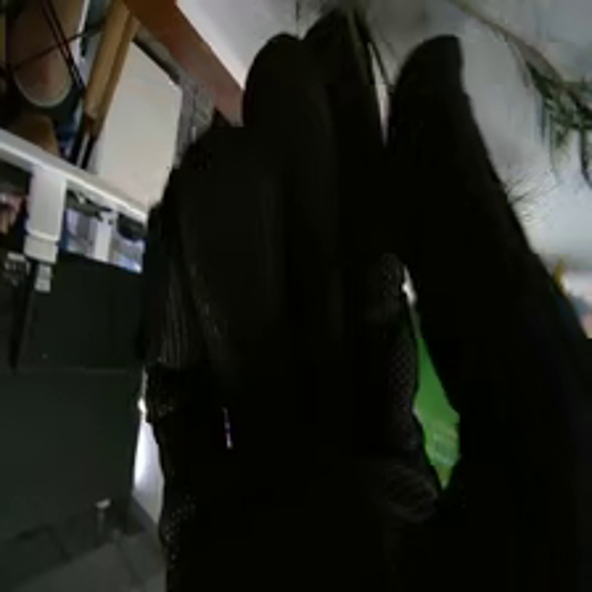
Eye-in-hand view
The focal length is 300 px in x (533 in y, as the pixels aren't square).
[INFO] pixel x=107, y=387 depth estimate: 2.7 feet
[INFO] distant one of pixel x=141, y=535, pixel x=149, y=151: pixel x=141, y=535
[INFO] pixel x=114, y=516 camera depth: 10.4 feet
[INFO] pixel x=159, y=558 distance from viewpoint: 9.6 feet
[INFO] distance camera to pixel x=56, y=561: 8.6 feet
